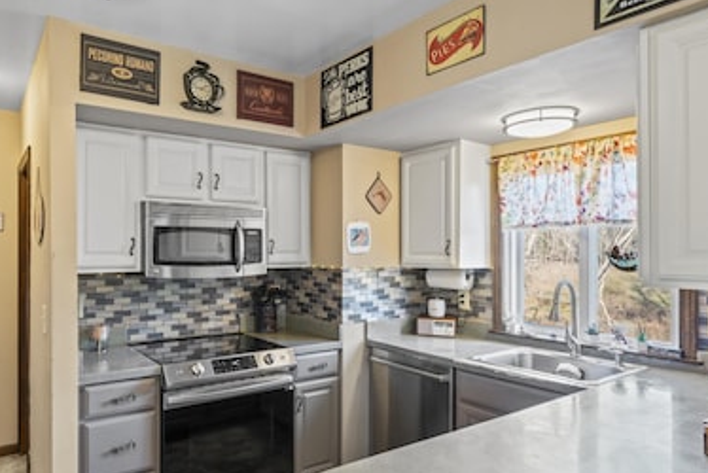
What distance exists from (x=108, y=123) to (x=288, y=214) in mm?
1216

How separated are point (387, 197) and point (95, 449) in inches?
87.8

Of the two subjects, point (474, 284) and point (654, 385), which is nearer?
point (654, 385)

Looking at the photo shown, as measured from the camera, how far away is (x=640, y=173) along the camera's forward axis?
1568mm

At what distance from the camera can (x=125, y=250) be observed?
2.40 meters

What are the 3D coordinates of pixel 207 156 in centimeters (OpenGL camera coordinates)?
(-87, 46, -274)

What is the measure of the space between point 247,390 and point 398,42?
1895 mm

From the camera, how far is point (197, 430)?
7.65 feet

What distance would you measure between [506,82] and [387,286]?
1.65 meters

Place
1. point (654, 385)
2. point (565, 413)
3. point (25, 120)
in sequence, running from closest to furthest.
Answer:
point (565, 413) < point (654, 385) < point (25, 120)

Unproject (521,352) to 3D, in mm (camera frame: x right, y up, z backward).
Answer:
(934, -682, -2984)

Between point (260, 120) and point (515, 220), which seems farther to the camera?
point (515, 220)

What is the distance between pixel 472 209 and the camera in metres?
3.18

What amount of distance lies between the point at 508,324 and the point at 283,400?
1489mm

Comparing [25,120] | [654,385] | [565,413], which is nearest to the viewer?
[565,413]

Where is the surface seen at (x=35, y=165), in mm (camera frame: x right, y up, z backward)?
(-1724, 382, -2401)

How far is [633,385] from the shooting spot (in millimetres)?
2299

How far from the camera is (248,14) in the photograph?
2.09 metres

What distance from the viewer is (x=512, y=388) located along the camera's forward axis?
7.94ft

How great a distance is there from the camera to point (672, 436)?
5.45 feet

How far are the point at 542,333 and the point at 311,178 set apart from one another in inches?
67.8

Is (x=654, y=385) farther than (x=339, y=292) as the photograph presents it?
No

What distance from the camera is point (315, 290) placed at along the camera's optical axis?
330 centimetres
